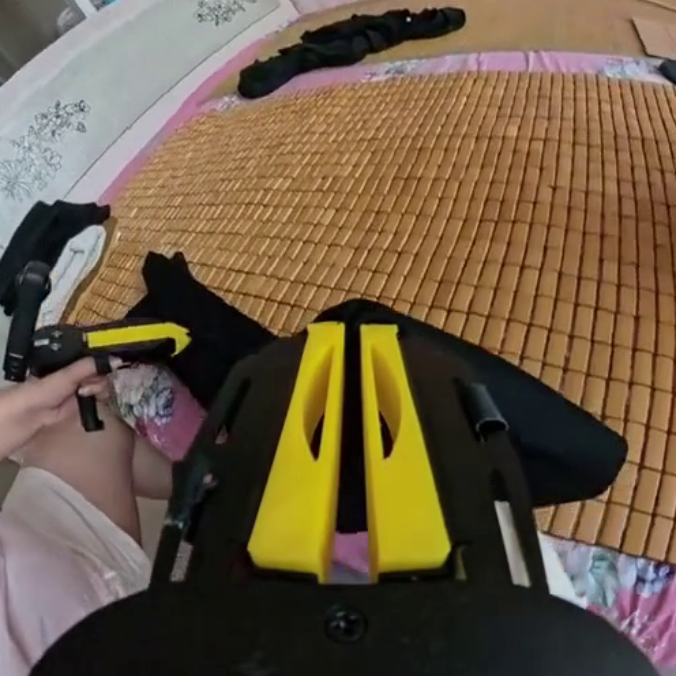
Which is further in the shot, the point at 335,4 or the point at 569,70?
the point at 335,4

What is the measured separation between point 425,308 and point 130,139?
4.526 ft

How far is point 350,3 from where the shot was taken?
4.870 ft

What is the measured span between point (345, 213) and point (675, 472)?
23.35 inches

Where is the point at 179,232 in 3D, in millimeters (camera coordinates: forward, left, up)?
(816, 367, 241)

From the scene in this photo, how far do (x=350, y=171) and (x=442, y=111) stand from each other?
0.794 feet

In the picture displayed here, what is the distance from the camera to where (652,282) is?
1.199ft

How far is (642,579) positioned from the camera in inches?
9.52

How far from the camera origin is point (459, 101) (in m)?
0.69

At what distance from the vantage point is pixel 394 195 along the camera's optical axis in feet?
2.00

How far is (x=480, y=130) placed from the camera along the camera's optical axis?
61.7cm

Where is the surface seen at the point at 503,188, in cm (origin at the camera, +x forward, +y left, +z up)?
(52.8, -25.5, 22.9)

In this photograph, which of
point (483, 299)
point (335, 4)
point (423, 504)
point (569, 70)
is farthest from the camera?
point (335, 4)

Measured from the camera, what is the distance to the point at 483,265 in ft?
1.56

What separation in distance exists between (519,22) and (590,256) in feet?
3.10

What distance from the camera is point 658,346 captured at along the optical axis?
0.33 m

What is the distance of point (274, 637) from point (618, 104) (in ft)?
2.87

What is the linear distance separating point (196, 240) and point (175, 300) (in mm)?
205

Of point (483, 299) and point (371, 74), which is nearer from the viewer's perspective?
point (483, 299)

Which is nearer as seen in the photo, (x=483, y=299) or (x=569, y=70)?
(x=483, y=299)

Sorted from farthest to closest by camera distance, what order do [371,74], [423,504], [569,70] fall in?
[371,74] > [569,70] > [423,504]

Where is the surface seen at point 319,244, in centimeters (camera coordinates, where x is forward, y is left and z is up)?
(61.5, 3.1, 15.3)

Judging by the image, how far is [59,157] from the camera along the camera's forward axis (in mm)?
1036
